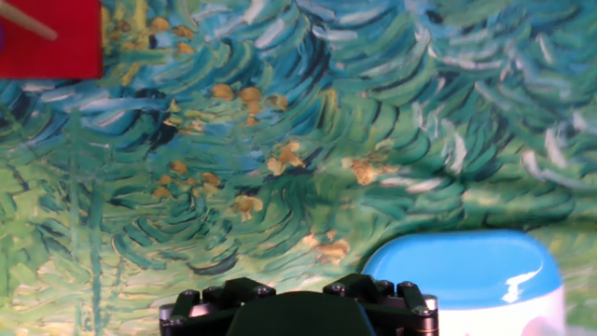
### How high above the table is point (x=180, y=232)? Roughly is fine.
Its height is 0 millimetres.

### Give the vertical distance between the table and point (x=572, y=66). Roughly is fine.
It's 0 millimetres up.

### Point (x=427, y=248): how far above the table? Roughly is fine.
It's 17 millimetres up.

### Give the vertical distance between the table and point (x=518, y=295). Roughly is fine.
Its height is 27 millimetres.

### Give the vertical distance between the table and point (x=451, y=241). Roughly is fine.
Its height is 16 millimetres.

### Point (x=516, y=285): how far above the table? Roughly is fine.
It's 25 millimetres up.

